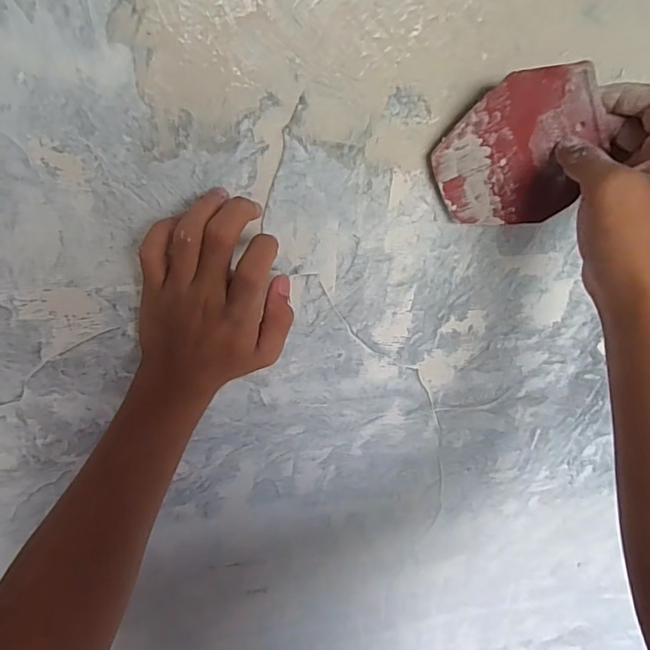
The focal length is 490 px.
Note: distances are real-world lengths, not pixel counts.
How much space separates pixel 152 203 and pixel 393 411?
0.271 m

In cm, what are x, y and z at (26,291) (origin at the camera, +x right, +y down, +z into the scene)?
(-19.6, -2.2, 31.3)

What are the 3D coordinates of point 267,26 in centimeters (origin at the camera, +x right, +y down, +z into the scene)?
(-3.3, -17.1, 28.0)

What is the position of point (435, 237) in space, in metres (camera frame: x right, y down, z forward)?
(0.083, -0.066, 0.374)

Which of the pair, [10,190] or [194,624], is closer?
[10,190]

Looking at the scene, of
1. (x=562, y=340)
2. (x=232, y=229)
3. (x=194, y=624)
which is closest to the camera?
(x=232, y=229)

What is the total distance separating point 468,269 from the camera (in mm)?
395

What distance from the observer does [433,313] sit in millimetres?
407

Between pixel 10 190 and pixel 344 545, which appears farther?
pixel 344 545

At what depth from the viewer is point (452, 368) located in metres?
0.440

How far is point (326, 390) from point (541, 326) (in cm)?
19.9

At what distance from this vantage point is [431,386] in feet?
1.457

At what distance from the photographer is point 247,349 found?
32.4 centimetres

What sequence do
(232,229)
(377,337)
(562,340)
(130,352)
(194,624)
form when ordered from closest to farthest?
(232,229) < (130,352) < (377,337) < (562,340) < (194,624)

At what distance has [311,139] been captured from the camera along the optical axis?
1.035ft

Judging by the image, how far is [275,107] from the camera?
30.1 centimetres

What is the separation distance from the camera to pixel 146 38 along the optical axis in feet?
0.875

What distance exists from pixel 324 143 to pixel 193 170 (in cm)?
8.6

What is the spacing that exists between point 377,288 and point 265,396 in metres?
0.128

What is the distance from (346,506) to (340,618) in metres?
0.203

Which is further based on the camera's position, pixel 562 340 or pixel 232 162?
pixel 562 340

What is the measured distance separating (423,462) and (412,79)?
342 millimetres

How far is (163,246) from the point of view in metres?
0.291
